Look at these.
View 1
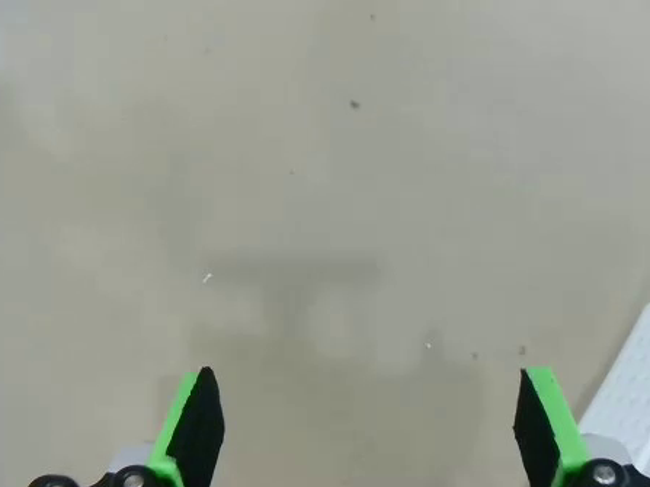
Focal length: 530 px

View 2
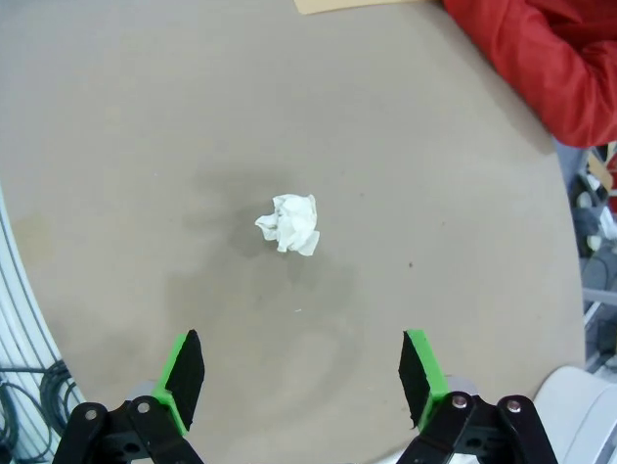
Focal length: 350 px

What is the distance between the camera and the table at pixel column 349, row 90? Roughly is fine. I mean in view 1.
Approx. 0.26m.

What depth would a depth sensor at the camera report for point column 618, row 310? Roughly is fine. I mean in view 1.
Approx. 0.26m.

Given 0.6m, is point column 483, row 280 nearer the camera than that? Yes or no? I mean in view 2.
Yes.

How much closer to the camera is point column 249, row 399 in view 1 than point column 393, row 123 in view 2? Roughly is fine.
0.07m.

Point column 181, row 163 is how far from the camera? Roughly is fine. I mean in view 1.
Approx. 0.25m.

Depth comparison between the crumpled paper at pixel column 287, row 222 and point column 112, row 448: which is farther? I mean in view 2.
The crumpled paper at pixel column 287, row 222.

